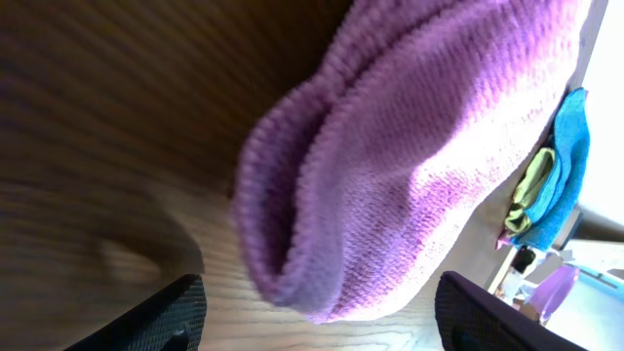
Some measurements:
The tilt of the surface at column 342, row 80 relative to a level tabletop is 32°.
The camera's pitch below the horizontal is 38°.
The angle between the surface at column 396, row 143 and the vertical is 63°.
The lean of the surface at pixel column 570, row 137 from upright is 65°.
